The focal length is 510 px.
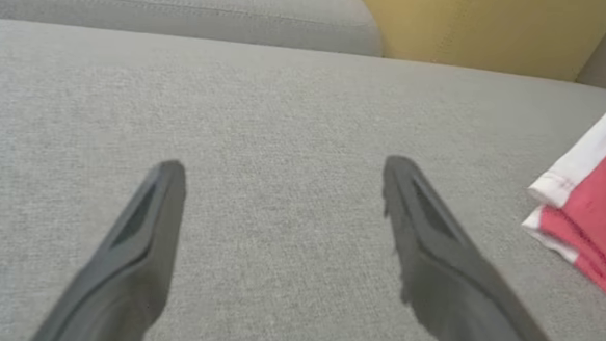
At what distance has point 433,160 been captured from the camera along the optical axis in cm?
33.4

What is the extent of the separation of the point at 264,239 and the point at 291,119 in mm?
110

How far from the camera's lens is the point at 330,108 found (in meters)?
0.35

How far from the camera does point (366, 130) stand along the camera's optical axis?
342 millimetres

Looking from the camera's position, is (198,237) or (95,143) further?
(95,143)

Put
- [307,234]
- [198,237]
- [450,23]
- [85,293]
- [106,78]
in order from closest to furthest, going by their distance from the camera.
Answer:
[85,293] < [198,237] < [307,234] < [106,78] < [450,23]

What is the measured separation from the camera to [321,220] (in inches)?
10.24

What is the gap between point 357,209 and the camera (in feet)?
0.90

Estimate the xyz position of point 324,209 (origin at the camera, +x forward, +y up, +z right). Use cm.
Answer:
(26.7, -2.0, 1.1)

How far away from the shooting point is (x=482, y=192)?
32.1 cm

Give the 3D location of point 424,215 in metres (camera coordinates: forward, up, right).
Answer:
(0.088, -0.008, 0.021)

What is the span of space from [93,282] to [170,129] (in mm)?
218

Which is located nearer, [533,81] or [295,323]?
[295,323]

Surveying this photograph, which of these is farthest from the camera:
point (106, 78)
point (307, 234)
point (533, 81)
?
point (533, 81)

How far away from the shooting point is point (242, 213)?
248 mm

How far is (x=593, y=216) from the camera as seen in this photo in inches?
11.62

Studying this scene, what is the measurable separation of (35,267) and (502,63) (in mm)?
674

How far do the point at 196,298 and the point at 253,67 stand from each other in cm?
22.2

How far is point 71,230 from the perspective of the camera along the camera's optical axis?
0.21 meters

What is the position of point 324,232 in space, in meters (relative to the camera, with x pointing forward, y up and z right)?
(0.255, -0.030, 0.011)

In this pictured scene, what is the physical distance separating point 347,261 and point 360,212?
0.04 m

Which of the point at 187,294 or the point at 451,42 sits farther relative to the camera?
the point at 451,42

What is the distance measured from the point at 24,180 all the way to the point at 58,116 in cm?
5.4
